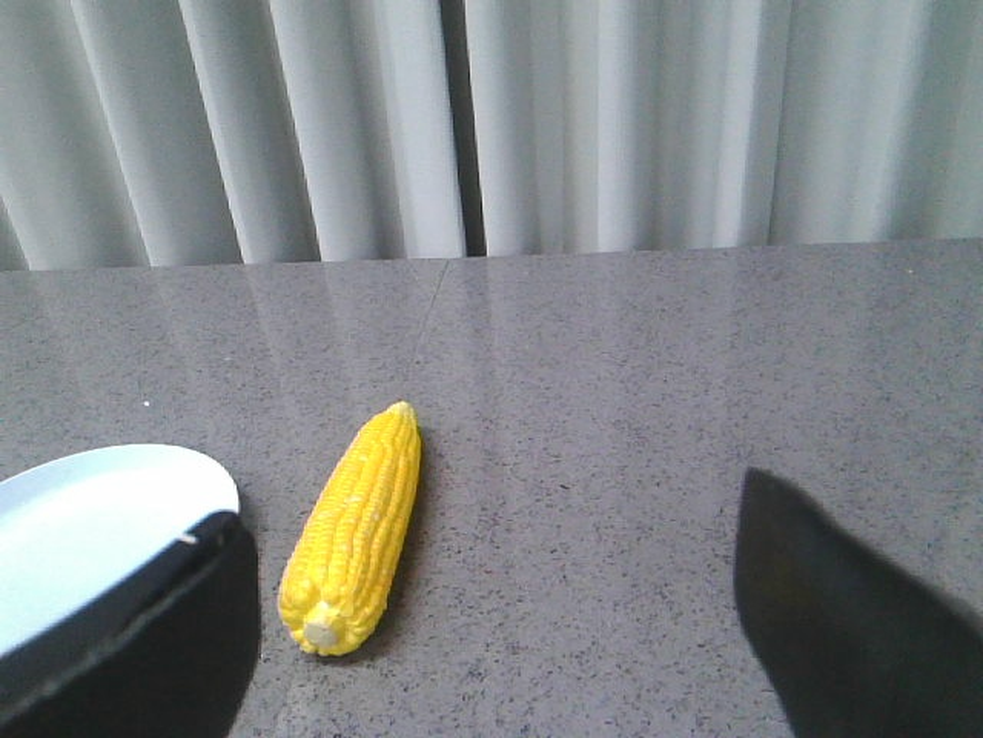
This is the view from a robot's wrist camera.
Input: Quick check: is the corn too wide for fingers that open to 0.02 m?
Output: Yes
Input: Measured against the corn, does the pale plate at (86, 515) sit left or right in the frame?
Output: Left
